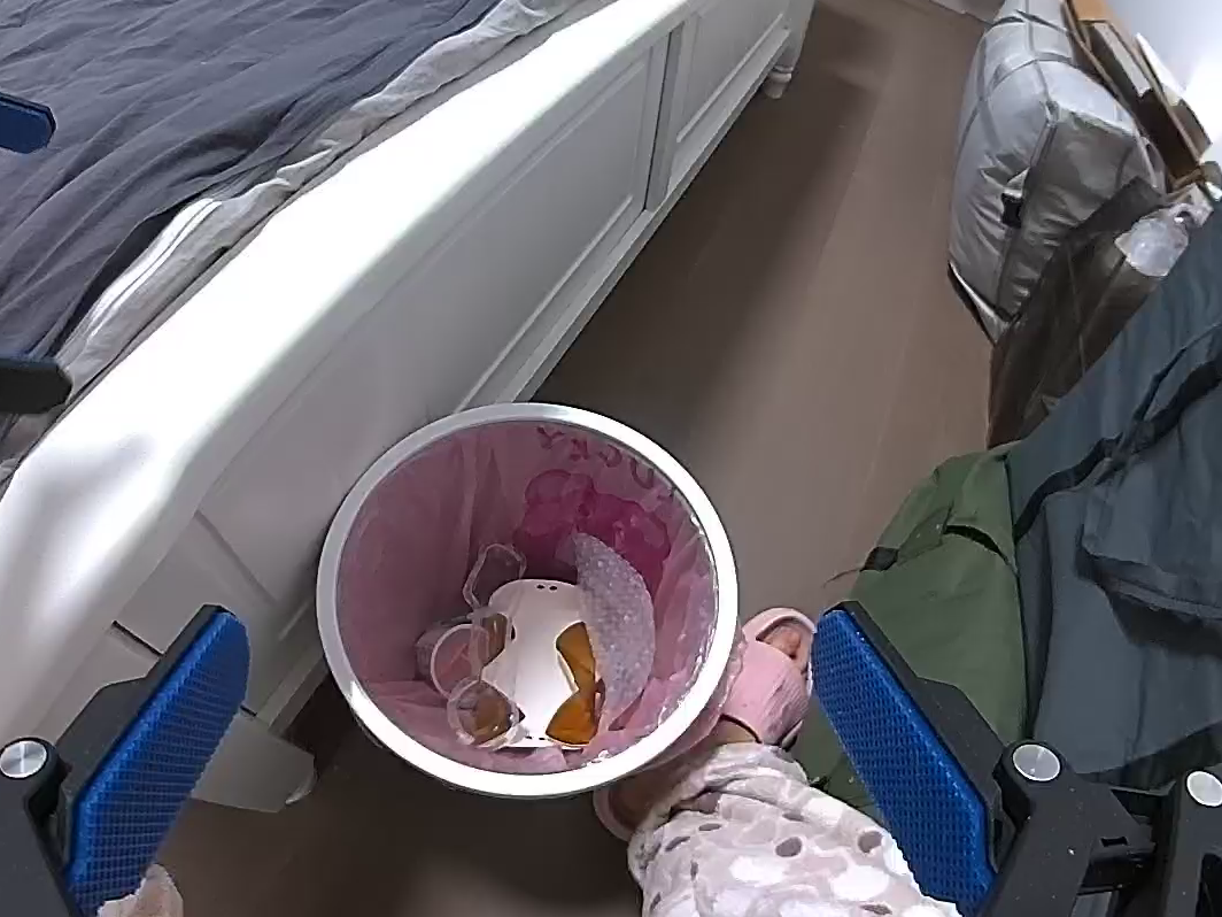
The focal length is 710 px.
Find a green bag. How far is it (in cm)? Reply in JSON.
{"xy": [935, 582], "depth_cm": 47.0}
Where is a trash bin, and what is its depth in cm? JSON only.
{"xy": [527, 477], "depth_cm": 52.5}
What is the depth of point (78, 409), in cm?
24.7
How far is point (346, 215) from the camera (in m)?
0.311
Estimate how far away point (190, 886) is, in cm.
51.4
